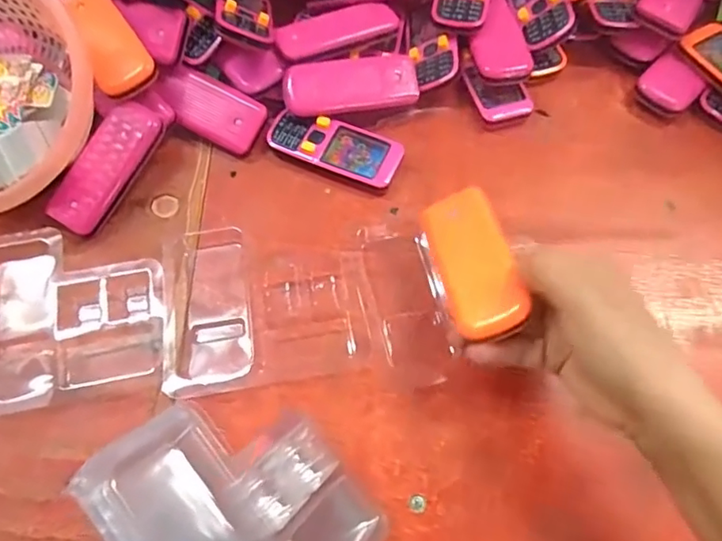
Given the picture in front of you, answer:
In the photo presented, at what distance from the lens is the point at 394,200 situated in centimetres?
41.3

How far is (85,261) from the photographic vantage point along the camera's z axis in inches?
15.19

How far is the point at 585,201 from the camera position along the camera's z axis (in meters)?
0.411

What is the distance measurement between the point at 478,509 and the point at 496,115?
0.957 feet

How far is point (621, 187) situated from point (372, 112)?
0.200 m

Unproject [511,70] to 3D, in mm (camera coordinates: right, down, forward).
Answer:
(119, -158, 434)

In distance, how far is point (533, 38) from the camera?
1.458ft

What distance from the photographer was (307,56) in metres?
0.435

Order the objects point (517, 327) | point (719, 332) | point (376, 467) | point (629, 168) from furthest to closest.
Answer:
point (629, 168) → point (719, 332) → point (376, 467) → point (517, 327)

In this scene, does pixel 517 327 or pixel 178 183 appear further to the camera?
pixel 178 183

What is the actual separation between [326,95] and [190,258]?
0.538 feet

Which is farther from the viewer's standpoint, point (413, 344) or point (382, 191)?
point (382, 191)

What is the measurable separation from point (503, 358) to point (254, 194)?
0.721 ft

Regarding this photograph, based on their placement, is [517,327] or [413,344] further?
[413,344]

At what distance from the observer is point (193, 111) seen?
419mm

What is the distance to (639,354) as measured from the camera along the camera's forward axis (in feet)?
0.848

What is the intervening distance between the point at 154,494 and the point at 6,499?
0.138 m

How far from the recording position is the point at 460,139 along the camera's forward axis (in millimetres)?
432

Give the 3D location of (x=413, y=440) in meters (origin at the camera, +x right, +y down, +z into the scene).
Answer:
(0.033, 0.107, 0.346)

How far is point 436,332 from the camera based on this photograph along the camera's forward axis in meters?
0.367

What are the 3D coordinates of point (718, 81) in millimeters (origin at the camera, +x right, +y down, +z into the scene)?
(277, -146, 426)

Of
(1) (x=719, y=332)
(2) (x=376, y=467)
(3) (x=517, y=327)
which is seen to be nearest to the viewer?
(3) (x=517, y=327)

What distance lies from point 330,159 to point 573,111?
0.204 m
